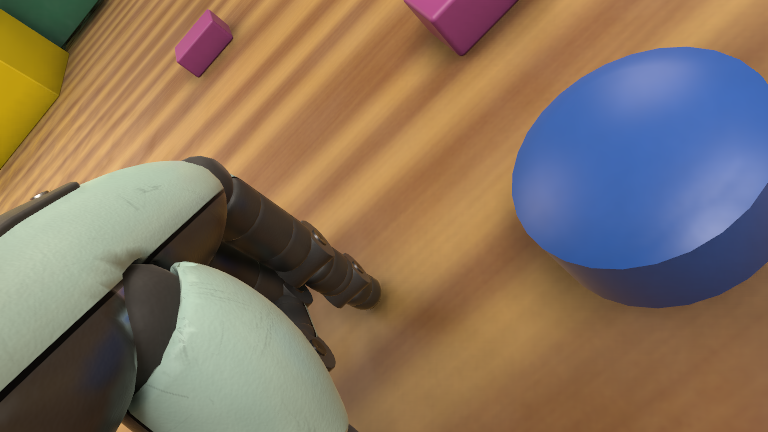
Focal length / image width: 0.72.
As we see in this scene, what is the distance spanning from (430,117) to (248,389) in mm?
151

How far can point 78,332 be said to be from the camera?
0.203 ft

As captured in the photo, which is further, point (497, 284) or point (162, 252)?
point (497, 284)

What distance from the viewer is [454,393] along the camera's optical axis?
14.7cm

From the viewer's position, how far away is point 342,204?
218mm

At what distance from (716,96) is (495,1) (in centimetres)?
11.2

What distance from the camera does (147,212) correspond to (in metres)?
0.085

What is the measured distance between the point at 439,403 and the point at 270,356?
8.3 cm

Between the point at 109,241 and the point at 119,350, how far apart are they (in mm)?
16

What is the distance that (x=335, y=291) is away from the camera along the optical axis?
0.522 feet

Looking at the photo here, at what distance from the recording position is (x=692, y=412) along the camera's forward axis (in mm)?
110

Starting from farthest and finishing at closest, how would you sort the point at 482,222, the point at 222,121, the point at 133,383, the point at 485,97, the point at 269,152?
the point at 222,121
the point at 269,152
the point at 485,97
the point at 482,222
the point at 133,383

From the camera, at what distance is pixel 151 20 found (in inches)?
23.65

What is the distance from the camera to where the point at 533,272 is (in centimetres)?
14.9

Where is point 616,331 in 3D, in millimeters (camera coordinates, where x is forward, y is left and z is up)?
(127, -53, -26)

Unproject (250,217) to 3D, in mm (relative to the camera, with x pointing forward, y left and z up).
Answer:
(126, 30, 0)

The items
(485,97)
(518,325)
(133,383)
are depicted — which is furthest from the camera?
(485,97)

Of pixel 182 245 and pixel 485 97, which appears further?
pixel 485 97

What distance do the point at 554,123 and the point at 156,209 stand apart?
9.0cm

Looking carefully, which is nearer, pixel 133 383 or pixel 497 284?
pixel 133 383

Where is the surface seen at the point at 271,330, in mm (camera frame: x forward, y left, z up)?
(80, 16, -16)

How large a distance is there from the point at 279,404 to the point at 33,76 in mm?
820

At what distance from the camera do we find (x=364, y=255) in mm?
196
